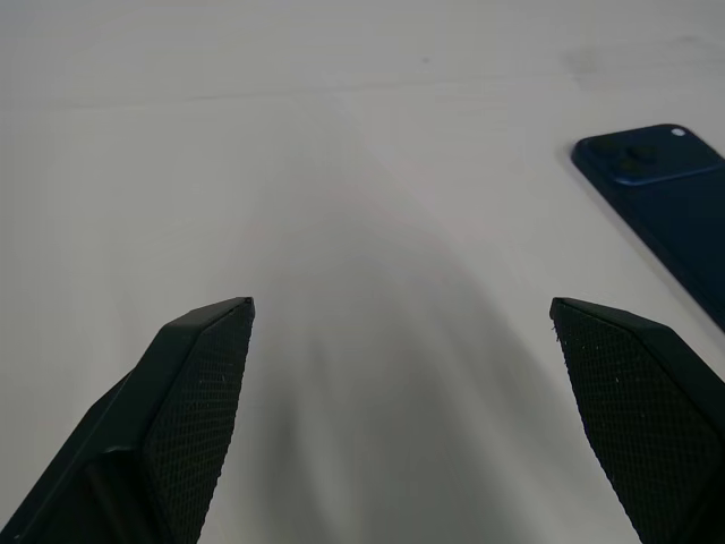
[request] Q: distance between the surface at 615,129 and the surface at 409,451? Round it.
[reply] 21 cm.
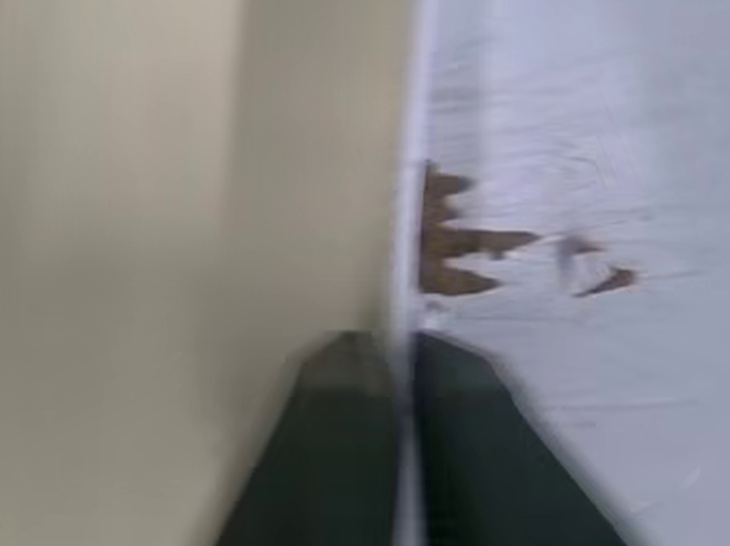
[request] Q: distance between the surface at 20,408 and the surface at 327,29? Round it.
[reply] 6 cm.
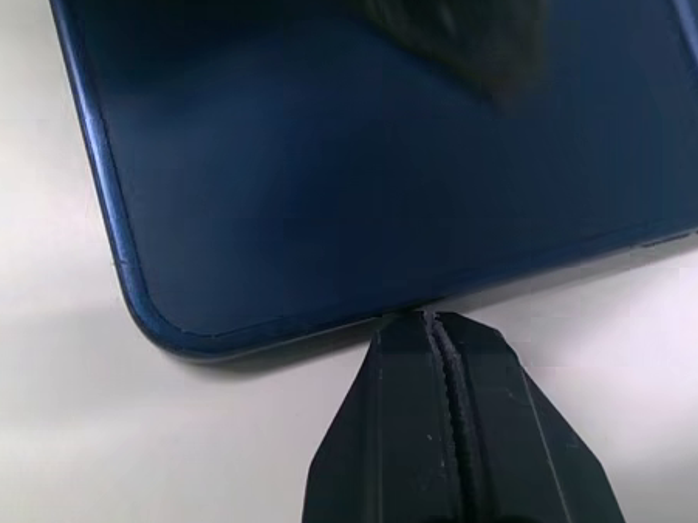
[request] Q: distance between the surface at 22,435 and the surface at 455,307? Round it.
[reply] 7 cm.
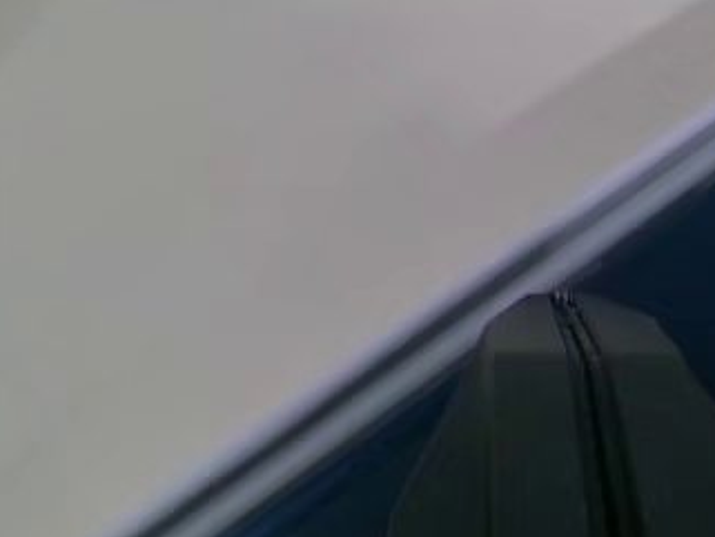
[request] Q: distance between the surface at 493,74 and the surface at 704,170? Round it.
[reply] 3 cm.
